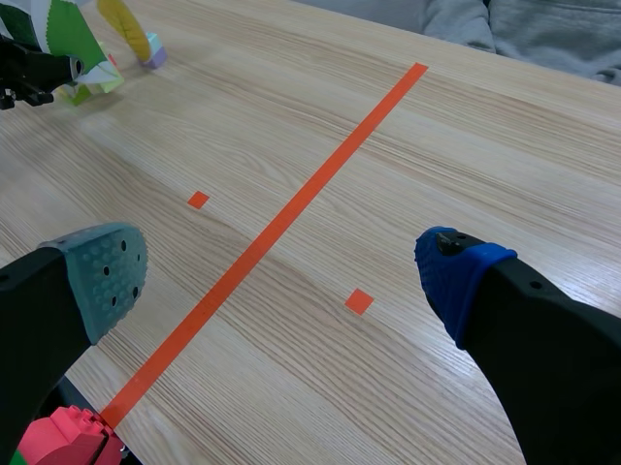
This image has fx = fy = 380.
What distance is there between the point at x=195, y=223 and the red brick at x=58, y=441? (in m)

0.222 meters

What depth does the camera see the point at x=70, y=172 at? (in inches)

19.1 inches

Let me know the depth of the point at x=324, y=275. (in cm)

36.1 centimeters

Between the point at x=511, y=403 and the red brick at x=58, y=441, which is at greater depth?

the red brick at x=58, y=441

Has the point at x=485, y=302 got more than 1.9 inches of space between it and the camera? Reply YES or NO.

YES

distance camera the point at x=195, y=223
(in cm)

41.3 centimeters

